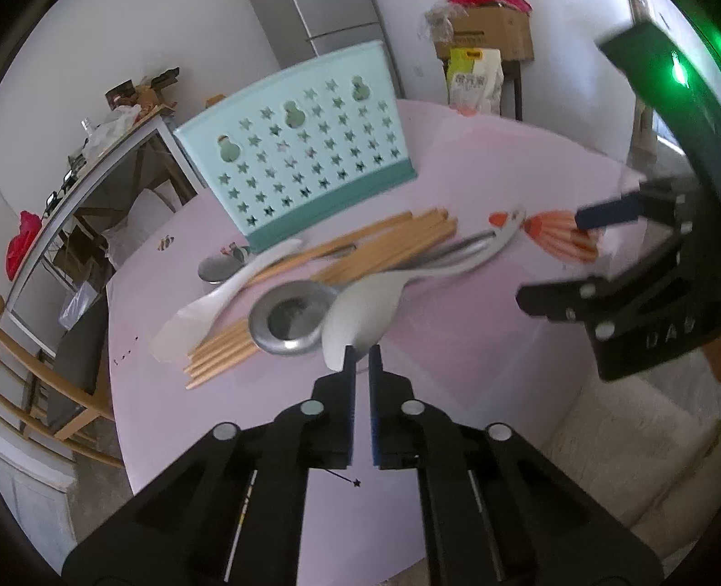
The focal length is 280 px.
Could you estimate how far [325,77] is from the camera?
16.7 cm

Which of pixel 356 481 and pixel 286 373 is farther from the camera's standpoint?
pixel 286 373

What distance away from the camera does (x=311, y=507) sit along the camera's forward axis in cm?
11.5

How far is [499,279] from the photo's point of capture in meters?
0.17

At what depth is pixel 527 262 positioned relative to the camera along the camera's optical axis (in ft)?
0.55

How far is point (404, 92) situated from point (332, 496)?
2.41 m

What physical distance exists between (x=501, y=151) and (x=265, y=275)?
0.29 m

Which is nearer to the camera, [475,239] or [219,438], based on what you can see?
[219,438]

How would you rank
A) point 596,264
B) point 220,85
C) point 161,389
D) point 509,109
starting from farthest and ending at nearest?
point 220,85 > point 509,109 > point 161,389 > point 596,264

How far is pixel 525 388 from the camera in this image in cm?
12.3

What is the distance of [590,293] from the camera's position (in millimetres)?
86

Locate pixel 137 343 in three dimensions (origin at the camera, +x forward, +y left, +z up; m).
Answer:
(0.245, 0.261, -0.060)

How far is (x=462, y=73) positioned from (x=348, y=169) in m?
1.23

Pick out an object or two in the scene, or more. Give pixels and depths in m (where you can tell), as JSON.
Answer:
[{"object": "steel ladle", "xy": [288, 321]}, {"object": "white plastic ladle", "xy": [361, 310]}, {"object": "small steel spoon", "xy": [220, 268], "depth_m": 0.256}, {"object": "white rice paddle", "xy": [216, 300], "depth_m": 0.226}, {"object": "mint-green utensil holder", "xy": [297, 164], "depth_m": 0.212}]

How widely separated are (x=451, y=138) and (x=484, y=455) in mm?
357

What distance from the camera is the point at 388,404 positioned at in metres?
0.09

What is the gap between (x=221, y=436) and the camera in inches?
2.68

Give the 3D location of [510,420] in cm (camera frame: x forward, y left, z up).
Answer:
(11.6, -7.5, -6.5)
